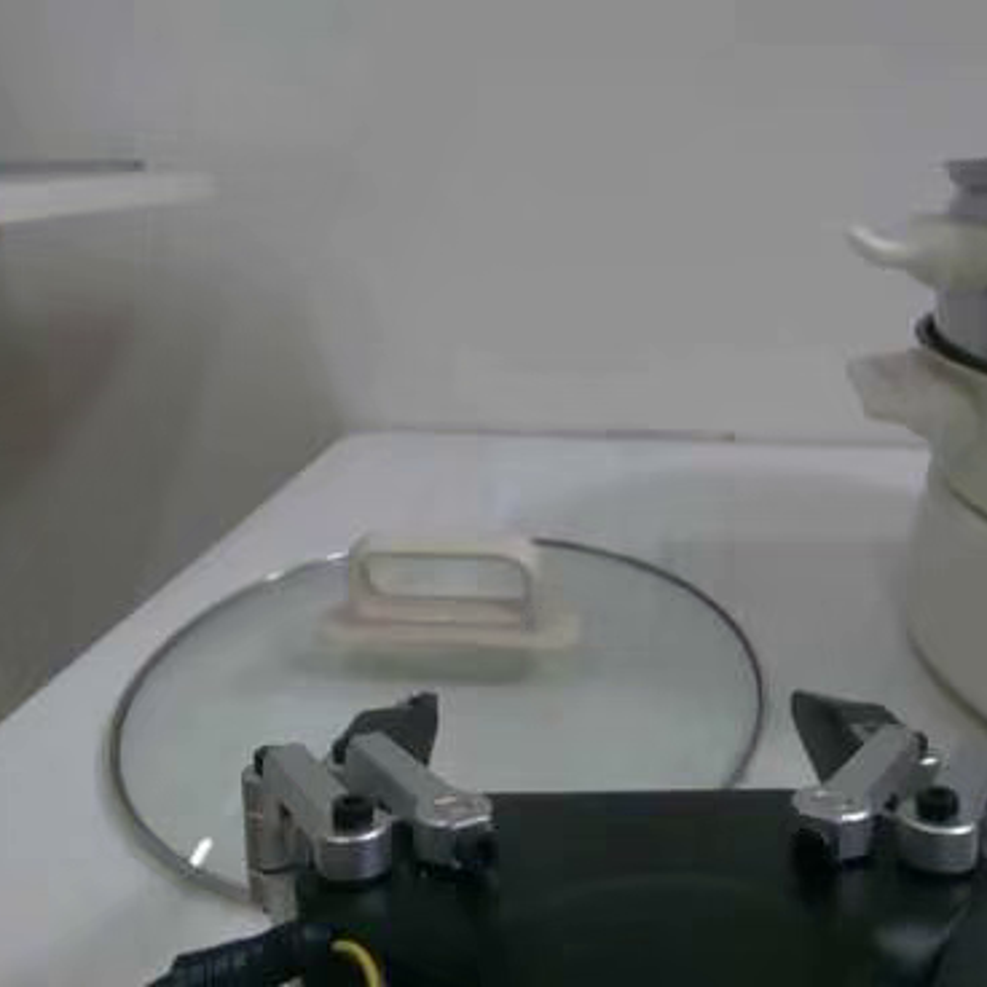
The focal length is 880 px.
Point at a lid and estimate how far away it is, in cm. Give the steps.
Position in the image: (583, 663)
Edge pixels: (111, 763), (730, 620)
Size in the image = sqrt((730 - 111)**2 + (763 - 620)**2) = 635 px
True size ~ 28.4 cm
Depth = focal length * true size / size in the image = 880 * 28.4 / 635 = 39.4 cm
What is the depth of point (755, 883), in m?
0.142
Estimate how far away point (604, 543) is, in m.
0.541
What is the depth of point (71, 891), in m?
0.290
